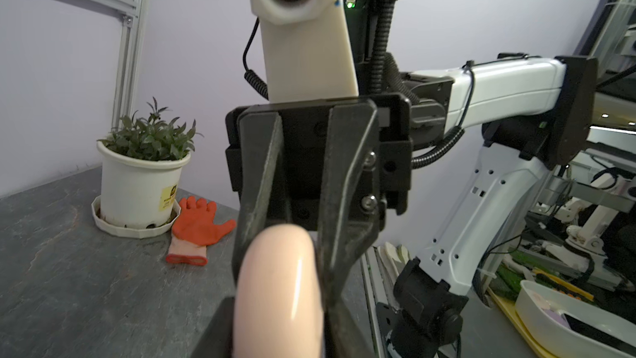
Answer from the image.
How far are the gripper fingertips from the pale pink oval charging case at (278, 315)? Distance from the claw tips to the pale pink oval charging case at (278, 315) is estimated at 38 millimetres.
